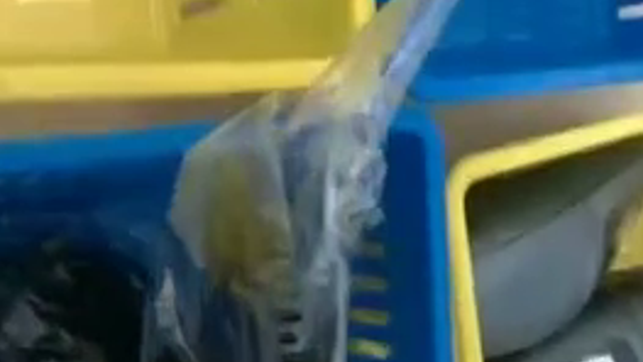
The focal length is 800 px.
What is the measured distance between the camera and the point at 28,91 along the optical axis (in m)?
0.111

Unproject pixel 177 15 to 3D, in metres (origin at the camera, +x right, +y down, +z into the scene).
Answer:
(-0.032, -0.036, 0.175)

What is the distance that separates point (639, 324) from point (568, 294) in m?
0.038

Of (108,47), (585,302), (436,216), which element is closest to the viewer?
(436,216)

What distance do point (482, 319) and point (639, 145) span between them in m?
0.062

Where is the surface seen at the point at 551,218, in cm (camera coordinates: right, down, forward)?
(4.9, 0.9, 19.0)

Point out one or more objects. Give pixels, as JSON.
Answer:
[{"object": "clear packet", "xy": [311, 199]}]

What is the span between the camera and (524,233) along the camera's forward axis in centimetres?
18.6

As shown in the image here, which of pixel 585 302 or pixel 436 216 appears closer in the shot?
pixel 436 216

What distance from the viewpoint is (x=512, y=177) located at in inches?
7.44

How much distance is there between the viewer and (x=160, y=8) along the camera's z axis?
0.179m

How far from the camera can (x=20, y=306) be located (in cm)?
13.7

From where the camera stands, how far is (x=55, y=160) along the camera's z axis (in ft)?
0.365

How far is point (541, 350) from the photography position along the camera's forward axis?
212mm

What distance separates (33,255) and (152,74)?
0.045 metres

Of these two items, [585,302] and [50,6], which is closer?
[50,6]

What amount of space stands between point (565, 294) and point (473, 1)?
0.091 meters

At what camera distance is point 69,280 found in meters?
0.142
